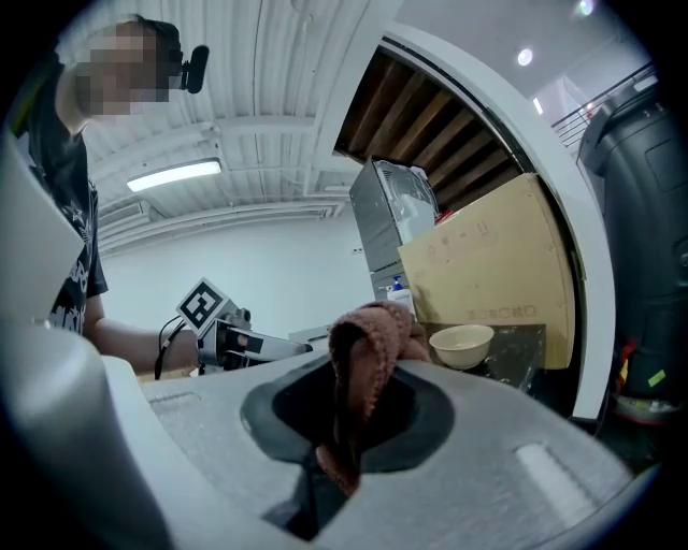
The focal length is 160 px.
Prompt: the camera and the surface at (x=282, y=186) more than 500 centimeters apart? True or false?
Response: false

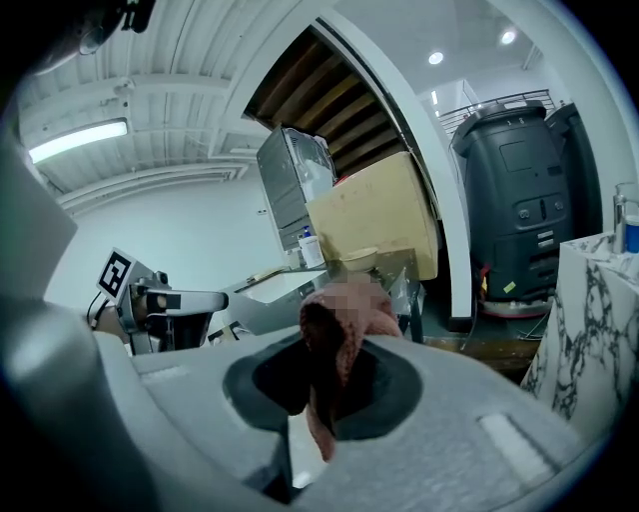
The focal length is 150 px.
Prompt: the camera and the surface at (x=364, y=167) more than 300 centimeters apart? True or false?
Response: false

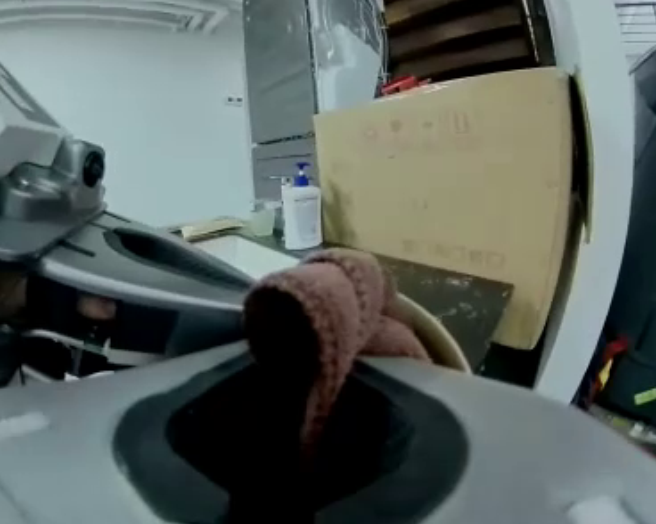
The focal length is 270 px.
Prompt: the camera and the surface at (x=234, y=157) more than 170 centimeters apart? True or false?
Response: true

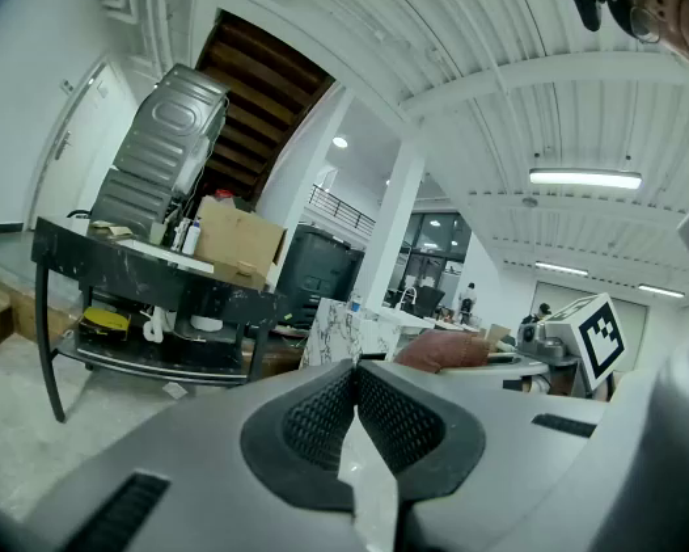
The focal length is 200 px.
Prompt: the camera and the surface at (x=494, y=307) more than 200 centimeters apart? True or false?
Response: true

